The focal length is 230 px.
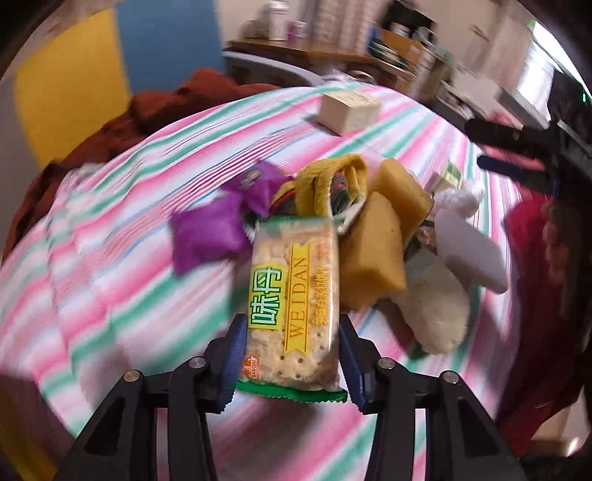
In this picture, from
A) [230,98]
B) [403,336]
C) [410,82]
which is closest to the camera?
[403,336]

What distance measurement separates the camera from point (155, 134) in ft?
0.795

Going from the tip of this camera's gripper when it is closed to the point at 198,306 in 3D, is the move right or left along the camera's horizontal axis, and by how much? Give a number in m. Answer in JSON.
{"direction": "left", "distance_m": 0.064}

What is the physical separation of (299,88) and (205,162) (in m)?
0.268

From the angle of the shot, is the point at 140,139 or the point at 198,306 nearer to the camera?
the point at 198,306

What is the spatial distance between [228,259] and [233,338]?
84mm

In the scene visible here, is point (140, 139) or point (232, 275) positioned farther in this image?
point (140, 139)

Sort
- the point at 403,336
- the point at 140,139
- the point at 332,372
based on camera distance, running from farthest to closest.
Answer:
the point at 140,139
the point at 403,336
the point at 332,372

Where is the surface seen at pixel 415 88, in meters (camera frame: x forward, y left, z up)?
(1.442, -1.165, 1.589)

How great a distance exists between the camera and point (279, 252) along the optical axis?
12.5 centimetres

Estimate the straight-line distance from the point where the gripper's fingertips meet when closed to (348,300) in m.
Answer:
0.045

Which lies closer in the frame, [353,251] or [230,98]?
[353,251]

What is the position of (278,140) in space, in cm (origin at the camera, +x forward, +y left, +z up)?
(25.6, 1.5, 14.6)

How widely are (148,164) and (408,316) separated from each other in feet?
0.987

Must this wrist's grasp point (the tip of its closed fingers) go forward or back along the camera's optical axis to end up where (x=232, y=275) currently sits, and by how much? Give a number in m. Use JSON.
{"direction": "forward", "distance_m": 0.032}

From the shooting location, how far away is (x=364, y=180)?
161mm

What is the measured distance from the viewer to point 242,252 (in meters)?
0.172

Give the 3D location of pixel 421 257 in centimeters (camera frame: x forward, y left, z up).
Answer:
(14.8, -9.7, 0.1)

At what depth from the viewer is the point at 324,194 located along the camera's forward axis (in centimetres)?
14.7

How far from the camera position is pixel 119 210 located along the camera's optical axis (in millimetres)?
176

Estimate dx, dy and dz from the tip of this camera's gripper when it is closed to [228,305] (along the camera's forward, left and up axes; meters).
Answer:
(0.020, 0.043, 0.002)

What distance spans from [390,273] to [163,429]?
17.1 centimetres

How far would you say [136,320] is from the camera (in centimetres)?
13.2

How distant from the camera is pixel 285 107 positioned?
30.1cm

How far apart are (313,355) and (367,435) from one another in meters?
0.085

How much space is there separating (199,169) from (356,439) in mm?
276

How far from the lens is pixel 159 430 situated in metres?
0.096
